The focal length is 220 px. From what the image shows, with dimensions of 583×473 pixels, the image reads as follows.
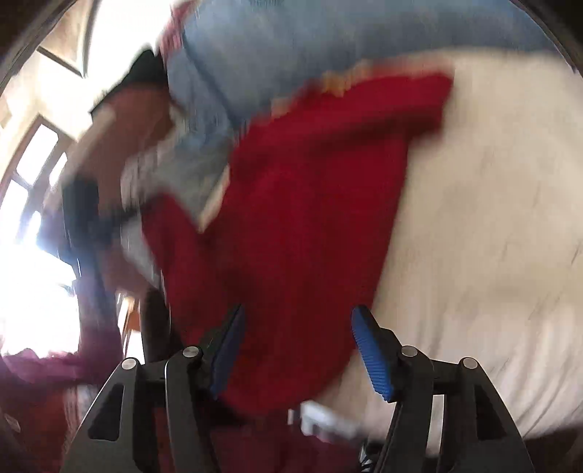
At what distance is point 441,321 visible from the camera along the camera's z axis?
13.1 cm

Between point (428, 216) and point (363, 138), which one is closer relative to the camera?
point (428, 216)

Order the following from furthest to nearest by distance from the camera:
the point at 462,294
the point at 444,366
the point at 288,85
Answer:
the point at 288,85
the point at 462,294
the point at 444,366

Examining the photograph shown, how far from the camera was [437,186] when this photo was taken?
0.533ft

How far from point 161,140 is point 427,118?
2.673 ft

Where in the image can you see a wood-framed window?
(33, 174)

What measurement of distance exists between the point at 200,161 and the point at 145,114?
373mm

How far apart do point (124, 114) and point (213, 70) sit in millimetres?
423

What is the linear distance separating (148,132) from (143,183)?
0.226 metres

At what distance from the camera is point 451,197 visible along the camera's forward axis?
0.495ft

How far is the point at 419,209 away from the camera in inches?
6.63

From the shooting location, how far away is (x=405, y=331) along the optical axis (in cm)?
15.0

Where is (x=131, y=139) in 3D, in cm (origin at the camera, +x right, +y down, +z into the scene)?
(-58.8, -39.4, 58.1)

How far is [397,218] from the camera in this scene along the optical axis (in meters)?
0.182

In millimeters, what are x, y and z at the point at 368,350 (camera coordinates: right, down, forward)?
(32, 44, 87)

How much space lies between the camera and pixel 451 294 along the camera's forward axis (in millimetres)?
132

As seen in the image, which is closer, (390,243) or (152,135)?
(390,243)

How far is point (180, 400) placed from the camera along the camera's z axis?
49mm
